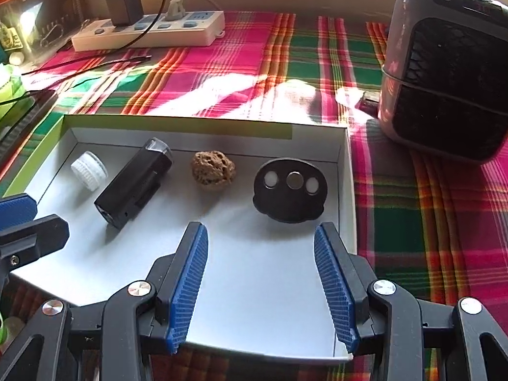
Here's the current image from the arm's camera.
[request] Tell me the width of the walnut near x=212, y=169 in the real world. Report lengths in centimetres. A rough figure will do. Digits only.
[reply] 3
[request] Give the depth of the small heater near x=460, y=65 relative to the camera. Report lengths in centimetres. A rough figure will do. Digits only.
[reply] 16
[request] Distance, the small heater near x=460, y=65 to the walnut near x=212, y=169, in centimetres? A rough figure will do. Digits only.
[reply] 18
